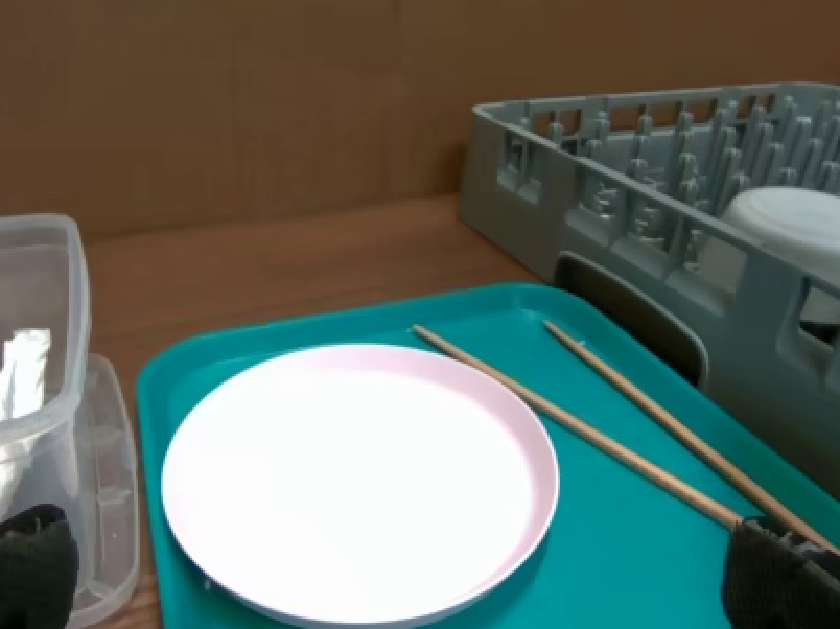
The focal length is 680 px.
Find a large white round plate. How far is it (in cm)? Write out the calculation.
Position in the image: (362, 477)
Edges: (161, 488), (556, 488)
Span in pixels = 556 - 161 = 395 px
Physical span ~ 18.1 cm
Depth = focal length * physical span / span in pixels = 680 * 18.1 / 395 = 31.2 cm
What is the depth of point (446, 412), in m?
0.380
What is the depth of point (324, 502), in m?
0.322
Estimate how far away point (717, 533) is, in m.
0.318
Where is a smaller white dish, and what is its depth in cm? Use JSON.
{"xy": [815, 228], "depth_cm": 41.3}
